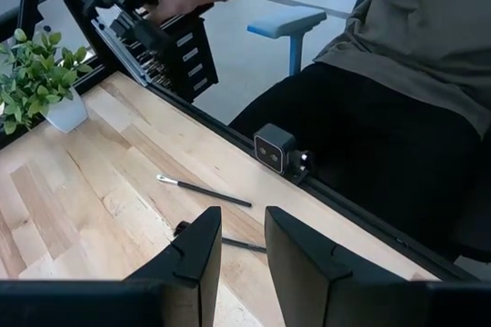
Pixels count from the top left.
the green plant L-R distance from jaws (centimetres; use signs: + is right): -28
the green plant ahead of fingertips along the approach axis (centimetres): 35
